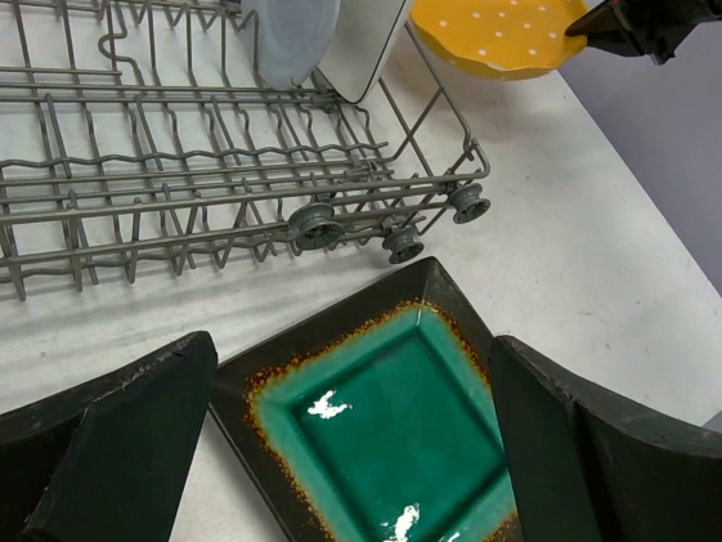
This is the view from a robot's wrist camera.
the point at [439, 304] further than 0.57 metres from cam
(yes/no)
No
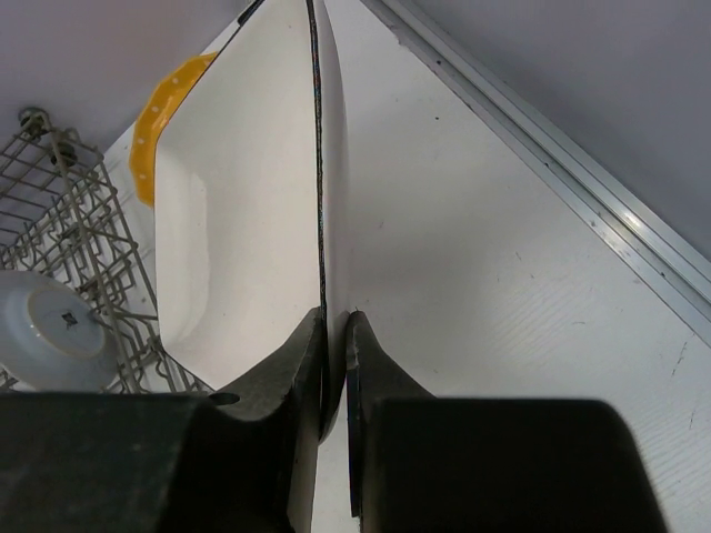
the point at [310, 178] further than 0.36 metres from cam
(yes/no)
No
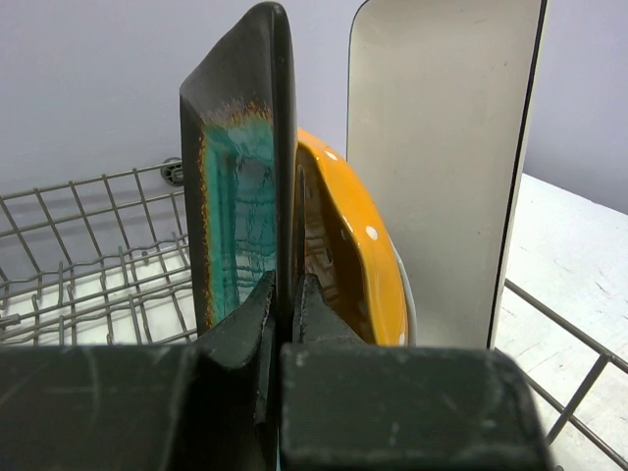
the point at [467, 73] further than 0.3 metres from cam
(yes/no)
No
